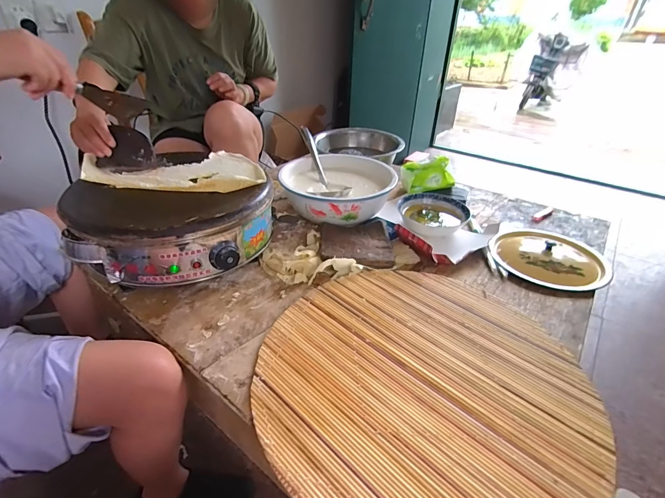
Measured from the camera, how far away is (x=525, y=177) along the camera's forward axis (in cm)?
245.1

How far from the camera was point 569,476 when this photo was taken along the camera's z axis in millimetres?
378

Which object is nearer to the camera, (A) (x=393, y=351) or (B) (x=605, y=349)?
(A) (x=393, y=351)

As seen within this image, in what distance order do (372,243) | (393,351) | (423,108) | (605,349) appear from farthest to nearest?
(423,108), (605,349), (372,243), (393,351)

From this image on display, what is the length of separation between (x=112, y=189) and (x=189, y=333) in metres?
0.335

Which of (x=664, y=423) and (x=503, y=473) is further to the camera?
(x=664, y=423)

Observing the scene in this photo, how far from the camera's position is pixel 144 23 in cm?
97.0

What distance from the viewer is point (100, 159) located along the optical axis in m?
0.721

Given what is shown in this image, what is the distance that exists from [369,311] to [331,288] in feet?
0.288

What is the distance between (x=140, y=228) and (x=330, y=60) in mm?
2058

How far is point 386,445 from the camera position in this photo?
40.9 cm

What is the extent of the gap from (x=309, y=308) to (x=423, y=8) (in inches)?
87.19

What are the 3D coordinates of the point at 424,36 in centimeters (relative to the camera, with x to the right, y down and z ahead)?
(57.7, -134.0, 219.0)

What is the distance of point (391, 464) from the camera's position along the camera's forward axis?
391mm

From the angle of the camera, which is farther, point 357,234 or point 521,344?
point 357,234

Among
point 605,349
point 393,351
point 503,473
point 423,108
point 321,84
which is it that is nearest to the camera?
point 503,473

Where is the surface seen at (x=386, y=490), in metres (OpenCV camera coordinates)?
(0.057, 0.257, 0.370)

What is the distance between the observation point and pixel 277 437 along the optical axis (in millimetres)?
417

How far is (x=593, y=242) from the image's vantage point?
80.2 centimetres

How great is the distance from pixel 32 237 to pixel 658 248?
226.8cm

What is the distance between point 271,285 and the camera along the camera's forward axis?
676 mm

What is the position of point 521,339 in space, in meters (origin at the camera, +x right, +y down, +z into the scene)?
(0.297, 0.142, 0.547)

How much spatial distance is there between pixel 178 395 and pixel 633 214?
2.334m
